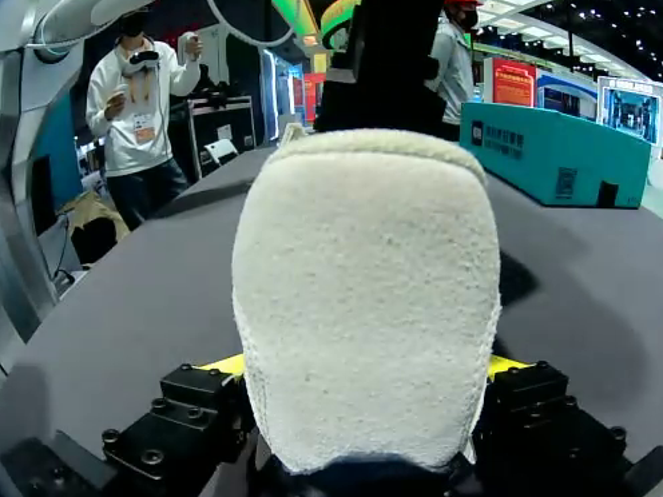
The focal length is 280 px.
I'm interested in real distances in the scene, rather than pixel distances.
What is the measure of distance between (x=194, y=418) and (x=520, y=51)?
8453 mm

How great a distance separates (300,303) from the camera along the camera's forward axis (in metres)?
0.06

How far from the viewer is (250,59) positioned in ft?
14.66

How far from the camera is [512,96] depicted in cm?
515.5

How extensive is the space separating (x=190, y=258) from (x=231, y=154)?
7.031 ft

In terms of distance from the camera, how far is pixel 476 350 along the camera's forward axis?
52 mm

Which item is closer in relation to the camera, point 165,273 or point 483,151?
point 165,273

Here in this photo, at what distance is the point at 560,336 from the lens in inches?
5.23

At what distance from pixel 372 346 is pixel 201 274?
0.745ft

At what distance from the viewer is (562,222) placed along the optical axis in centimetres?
27.4

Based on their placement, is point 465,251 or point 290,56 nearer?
point 465,251

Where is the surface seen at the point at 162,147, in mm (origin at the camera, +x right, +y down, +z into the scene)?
(-818, -472, 1119)

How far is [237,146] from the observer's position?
2.36 metres

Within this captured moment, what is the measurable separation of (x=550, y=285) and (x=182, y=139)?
2.11 m

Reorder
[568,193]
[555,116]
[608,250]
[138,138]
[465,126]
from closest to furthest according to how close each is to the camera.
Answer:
[608,250] → [555,116] → [568,193] → [465,126] → [138,138]

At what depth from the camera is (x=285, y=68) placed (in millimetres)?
5576

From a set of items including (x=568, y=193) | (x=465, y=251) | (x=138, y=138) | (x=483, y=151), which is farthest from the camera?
(x=138, y=138)

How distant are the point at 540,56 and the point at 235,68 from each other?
24.178 ft

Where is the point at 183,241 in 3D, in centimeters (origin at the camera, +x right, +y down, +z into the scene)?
(-17.9, -0.9, 31.0)

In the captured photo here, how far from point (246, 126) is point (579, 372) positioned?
9.430ft

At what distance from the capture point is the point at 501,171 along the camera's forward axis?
0.43 meters

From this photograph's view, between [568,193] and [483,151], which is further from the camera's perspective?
[483,151]

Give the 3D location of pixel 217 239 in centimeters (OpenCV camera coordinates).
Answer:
(-13.0, -1.0, 30.4)
